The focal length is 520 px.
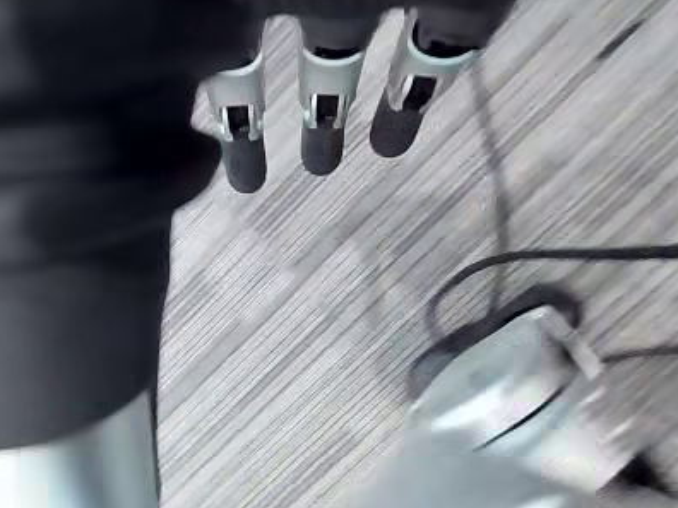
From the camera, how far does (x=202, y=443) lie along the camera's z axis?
536mm

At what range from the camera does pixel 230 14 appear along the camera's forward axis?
0.061 metres

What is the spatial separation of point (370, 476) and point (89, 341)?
50.4 cm

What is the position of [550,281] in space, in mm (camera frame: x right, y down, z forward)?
(184, 25, 498)

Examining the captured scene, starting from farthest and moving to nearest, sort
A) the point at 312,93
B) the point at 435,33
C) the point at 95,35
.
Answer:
the point at 312,93 > the point at 435,33 > the point at 95,35

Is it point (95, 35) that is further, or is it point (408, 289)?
point (408, 289)

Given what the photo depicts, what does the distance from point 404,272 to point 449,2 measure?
423mm

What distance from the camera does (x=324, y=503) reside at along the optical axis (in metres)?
0.525

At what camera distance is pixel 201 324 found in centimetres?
53.1

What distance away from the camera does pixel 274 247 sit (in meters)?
0.525

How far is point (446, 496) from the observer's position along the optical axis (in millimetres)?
301

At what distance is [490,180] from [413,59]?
0.399 metres

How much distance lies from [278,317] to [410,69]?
15.95 inches

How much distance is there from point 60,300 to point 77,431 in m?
0.021

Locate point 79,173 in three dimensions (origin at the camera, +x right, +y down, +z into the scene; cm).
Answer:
(-2.6, -0.8, 5.0)

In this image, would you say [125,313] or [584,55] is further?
[584,55]

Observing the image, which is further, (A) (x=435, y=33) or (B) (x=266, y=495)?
(B) (x=266, y=495)

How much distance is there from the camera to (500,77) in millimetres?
522

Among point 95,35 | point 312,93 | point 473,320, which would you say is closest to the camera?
point 95,35

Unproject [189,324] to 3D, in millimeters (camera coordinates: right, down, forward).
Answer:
(-160, 75, 534)

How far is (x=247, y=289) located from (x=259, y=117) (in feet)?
1.254

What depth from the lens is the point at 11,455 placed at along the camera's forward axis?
63 mm

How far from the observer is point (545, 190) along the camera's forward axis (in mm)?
509
